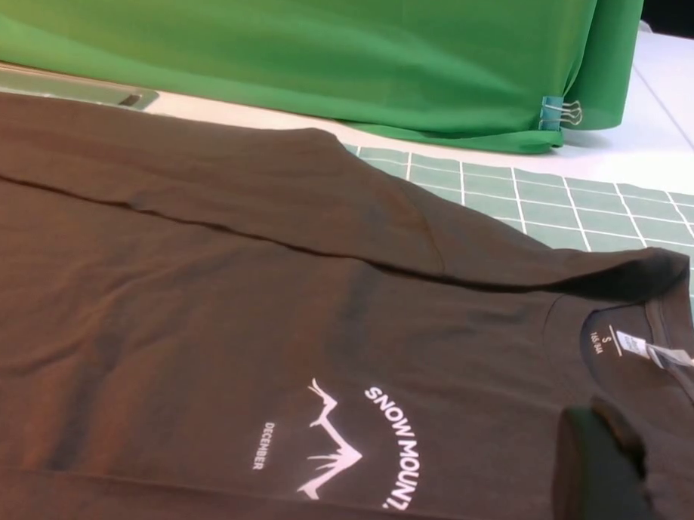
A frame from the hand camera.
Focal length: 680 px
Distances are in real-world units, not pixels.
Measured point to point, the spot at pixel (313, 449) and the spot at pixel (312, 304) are 11.5 cm apart.
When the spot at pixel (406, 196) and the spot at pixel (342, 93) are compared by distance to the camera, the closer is the spot at pixel (406, 196).
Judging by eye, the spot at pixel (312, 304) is 41.4 cm from the camera.
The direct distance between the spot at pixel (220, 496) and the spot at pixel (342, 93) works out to 46.2 cm.
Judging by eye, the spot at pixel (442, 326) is 40.5 cm from the camera.
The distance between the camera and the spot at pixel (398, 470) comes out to 30.9 cm.
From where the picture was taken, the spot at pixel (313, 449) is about 31.7 cm away.
